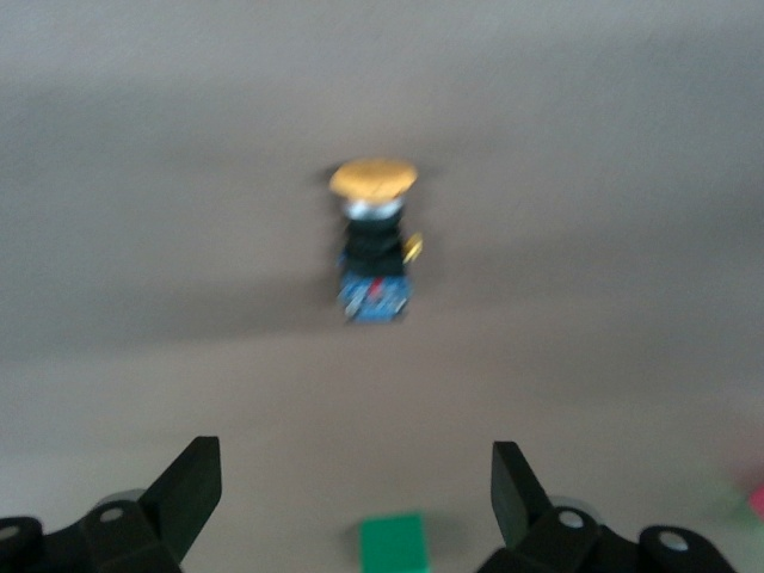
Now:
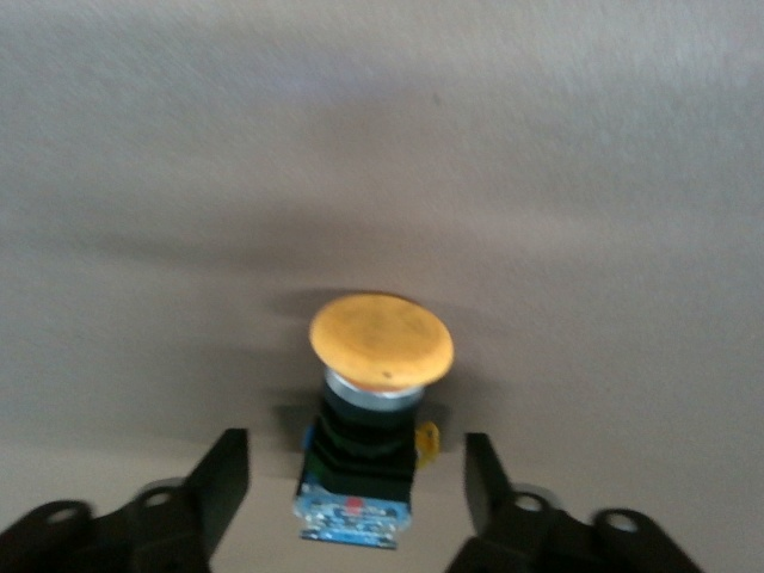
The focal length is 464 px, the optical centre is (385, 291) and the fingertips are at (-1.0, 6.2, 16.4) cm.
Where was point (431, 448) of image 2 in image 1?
[417, 251]
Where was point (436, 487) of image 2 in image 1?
[427, 290]
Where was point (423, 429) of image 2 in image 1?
[411, 241]
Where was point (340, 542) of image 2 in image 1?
[370, 322]
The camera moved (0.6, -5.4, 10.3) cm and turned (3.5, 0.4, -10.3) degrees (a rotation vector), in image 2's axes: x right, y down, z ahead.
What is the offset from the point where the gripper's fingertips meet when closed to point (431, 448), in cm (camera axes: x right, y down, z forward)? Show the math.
In image 1: (417, 251)
Lens distortion: small
Without the rotation = (417, 251) rotated by (-3.5, -0.4, 10.3) degrees = (418, 285)
Disparity in y = 285 - 448 = -163 px
Pixels from centre = 285 - 291 = -6 px
Depth = (focal length · move down - pixels from centre · move ahead) / disparity = (464 · (-5.4) - (-6) · 10.3) / (-163) = (-2505.6 - (-61.8)) / (-163) = -2443.8 / (-163) = 15.0 cm
Right of the camera = (x - centre x) · depth / focal length = (431 - 385) · 15.0 / 464 = 1.5 cm
Down from the camera = (y - centre y) · depth / focal length = (448 - 291) · 15.0 / 464 = 5.1 cm
From the fingertips = (right, down, depth) - fingertips = (1.5, 5.1, 15.0) - (-1.0, 6.2, 16.4) = (2.5, -1.1, -1.4) cm
Between the fingers? maybe
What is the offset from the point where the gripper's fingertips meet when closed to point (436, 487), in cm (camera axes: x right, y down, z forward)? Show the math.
In image 1: (427, 290)
Lens distortion: small
Without the rotation = (427, 290) rotated by (-3.5, -0.4, 10.3) degrees = (421, 325)
Disparity in y = 325 - 487 = -162 px
Pixels from centre = 325 - 291 = 34 px
Depth = (focal length · move down - pixels from centre · move ahead) / disparity = (464 · (-5.4) - 34 · 10.3) / (-162) = (-2505.6 - 350.2) / (-162) = -2855.8 / (-162) = 17.6 cm
Right of the camera = (x - centre x) · depth / focal length = (436 - 385) · 17.6 / 464 = 1.9 cm
Down from the camera = (y - centre y) · depth / focal length = (487 - 291) · 17.6 / 464 = 7.4 cm
From the fingertips = (right, down, depth) - fingertips = (1.9, 7.4, 17.6) - (-1.0, 6.2, 16.4) = (2.9, 1.2, 1.2) cm
Between the fingers? maybe
